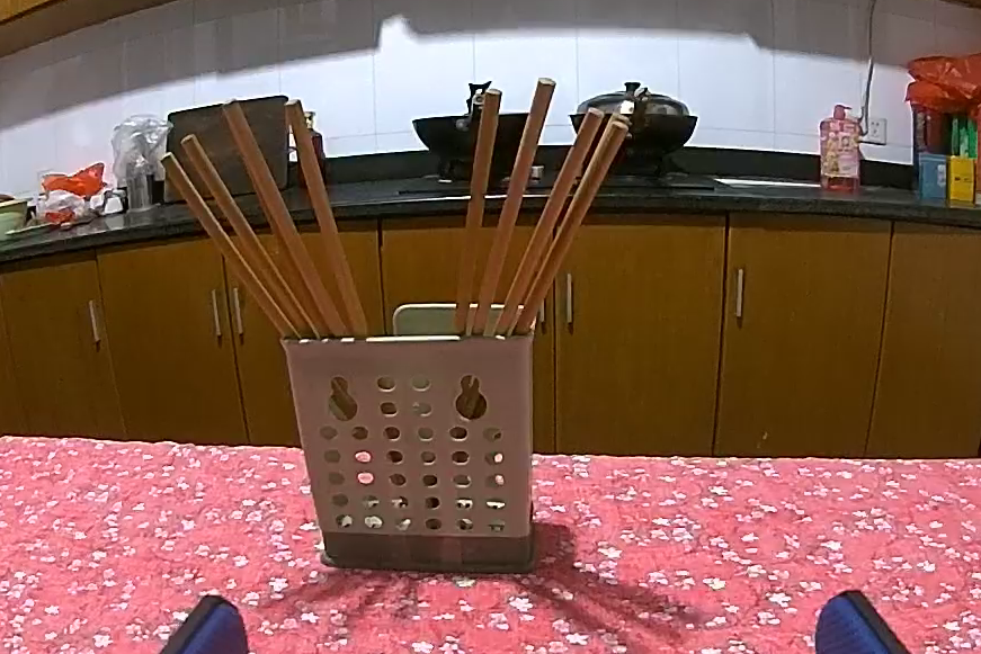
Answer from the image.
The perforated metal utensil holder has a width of 0.126 m.
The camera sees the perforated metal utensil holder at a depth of 0.362 m.
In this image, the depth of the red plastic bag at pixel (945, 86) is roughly 1.613 m.
